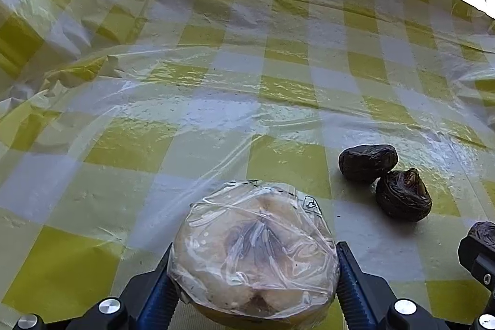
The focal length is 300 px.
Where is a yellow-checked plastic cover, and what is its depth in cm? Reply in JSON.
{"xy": [97, 80], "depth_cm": 25.6}
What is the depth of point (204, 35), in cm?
36.1
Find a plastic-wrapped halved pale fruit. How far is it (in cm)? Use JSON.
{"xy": [254, 263], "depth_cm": 9.8}
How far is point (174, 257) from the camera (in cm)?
10.0
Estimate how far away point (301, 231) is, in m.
0.11
